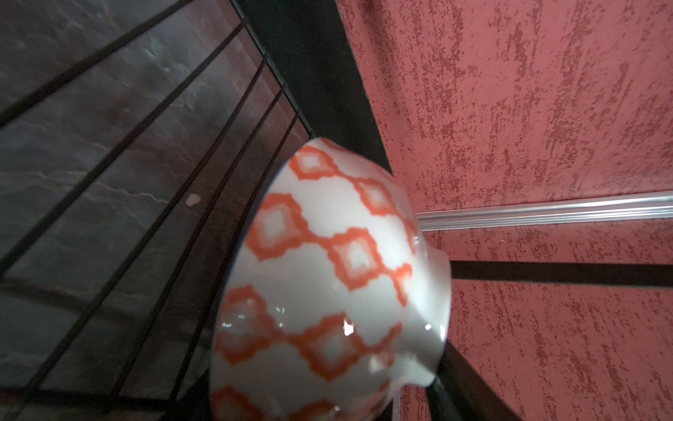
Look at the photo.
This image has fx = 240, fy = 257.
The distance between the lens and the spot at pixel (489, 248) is 52.2 cm.
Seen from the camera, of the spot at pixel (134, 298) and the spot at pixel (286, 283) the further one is the spot at pixel (134, 298).
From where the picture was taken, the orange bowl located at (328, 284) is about 5.7 cm away.
